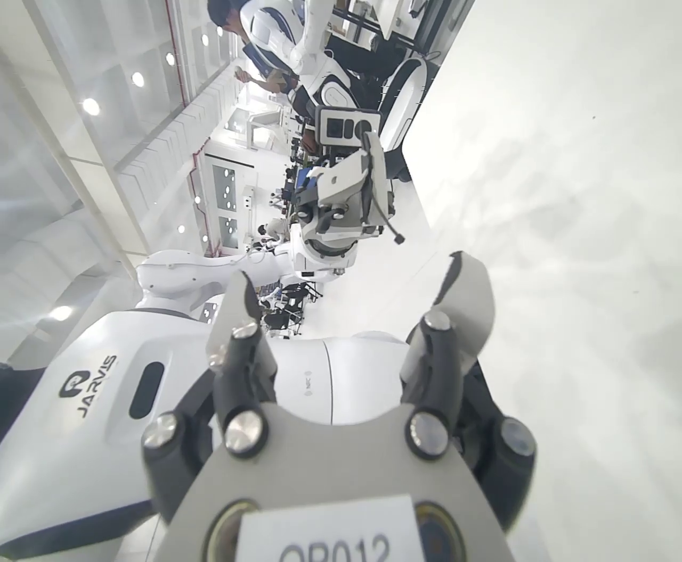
Quick one: depth of pixel (571,151)?
[A] 3.9 inches
[B] 7.8 inches
[C] 31.0 inches
[D] 15.6 inches
=> B
Camera distance of pixel (263,138)?
[A] 180.1 inches
[B] 106.2 inches
=> A
What's the camera depth reading for pixel (582,435)?
[A] 6.5 inches
[B] 4.2 inches
=> A
Looking at this photo, what's the depth of pixel (431,113)?
[A] 8.9 inches
[B] 16.9 inches
=> B
